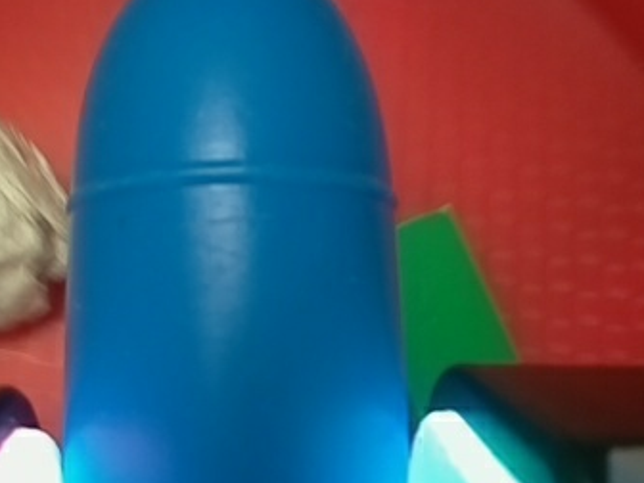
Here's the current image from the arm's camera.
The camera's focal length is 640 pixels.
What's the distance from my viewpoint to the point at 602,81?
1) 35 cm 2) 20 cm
2) 20 cm
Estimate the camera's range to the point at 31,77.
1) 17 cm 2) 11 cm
1) 17 cm
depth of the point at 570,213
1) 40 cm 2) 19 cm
2) 19 cm
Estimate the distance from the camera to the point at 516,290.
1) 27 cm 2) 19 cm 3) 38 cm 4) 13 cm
2) 19 cm
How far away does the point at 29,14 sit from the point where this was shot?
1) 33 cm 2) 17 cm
2) 17 cm
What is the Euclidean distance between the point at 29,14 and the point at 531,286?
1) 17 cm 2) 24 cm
1) 17 cm
